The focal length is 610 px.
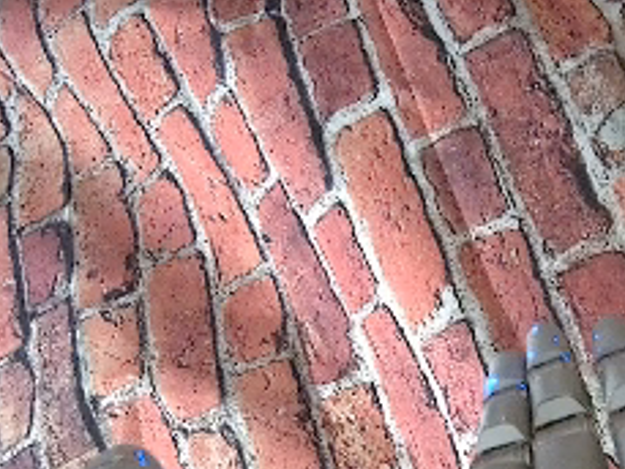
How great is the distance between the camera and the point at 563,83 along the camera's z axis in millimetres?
515

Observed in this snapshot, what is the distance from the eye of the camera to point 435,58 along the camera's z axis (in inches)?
22.44

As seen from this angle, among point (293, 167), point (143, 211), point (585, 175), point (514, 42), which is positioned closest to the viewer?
point (585, 175)

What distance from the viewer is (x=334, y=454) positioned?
55.5 centimetres

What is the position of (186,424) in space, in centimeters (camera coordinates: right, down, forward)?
(-11.5, 16.9, 61.0)

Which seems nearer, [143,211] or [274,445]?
[274,445]

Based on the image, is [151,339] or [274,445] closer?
[274,445]

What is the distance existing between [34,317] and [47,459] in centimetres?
15.0

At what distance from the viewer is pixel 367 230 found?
1.780ft

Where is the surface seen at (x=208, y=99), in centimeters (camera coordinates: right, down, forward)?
(-9.4, -11.9, 69.0)

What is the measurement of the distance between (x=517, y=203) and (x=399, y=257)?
0.355 ft

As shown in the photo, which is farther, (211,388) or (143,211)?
(143,211)

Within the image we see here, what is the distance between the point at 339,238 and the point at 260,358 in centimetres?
13.9

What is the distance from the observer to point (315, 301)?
2.028ft

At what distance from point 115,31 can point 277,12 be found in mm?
198

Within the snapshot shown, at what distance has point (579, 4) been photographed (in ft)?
1.769

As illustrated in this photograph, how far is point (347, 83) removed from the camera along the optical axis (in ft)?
1.958

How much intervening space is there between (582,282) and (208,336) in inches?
14.58

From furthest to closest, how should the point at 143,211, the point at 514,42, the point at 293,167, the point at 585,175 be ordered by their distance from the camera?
the point at 143,211
the point at 293,167
the point at 514,42
the point at 585,175

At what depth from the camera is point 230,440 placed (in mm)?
586

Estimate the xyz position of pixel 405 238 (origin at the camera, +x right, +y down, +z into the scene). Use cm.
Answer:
(8.1, 0.3, 52.2)

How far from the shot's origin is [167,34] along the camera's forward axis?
72.8cm
